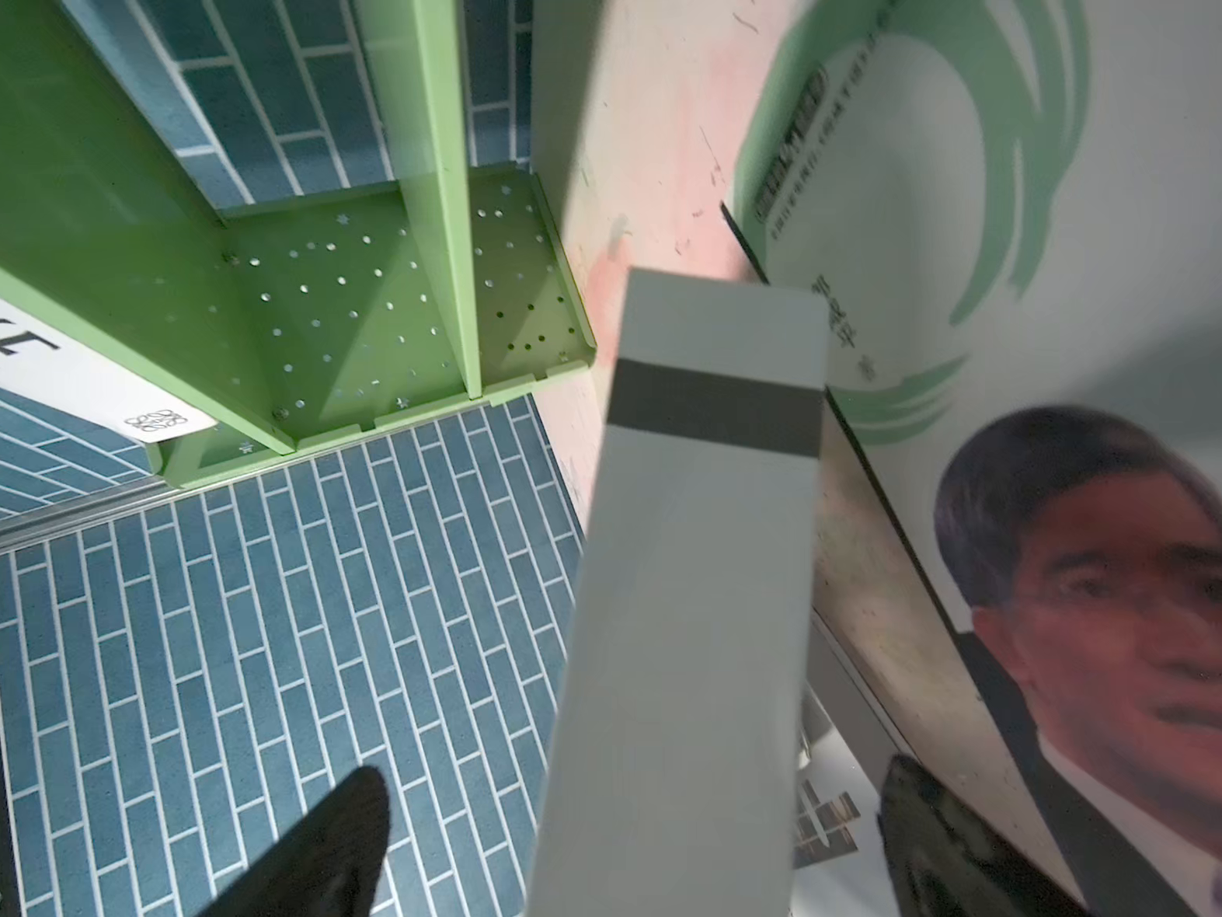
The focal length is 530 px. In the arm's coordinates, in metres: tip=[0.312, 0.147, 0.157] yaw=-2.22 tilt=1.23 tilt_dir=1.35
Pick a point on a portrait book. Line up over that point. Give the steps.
Portrait book: at (1126, 646)
Going straight down, the gripper lands at: (1047, 586)
Offset right in the image ~ 0.016 m
Offset up in the image ~ 0.003 m
Image right, in the arm's axes = (cos(yaw), sin(yaw)) = (cos(-2.22), sin(-2.22)) = (-0.605, -0.797)
Image up, in the arm's axes = (-sin(yaw), cos(yaw)) = (0.797, -0.605)
Move = offset right * image right + offset up * image up = 0.016 * (-0.605, -0.797) + 0.003 * (0.797, -0.605) = (-0.007, -0.015) m
New position = tip + move = (0.312, 0.147) + (-0.007, -0.015) = (0.305, 0.132) m
Length of the move = sqrt((-0.007)**2 + (-0.015)**2) = 0.017 m
Already lined up (within 0.02 m)? 0.017 < 0.02, so yes
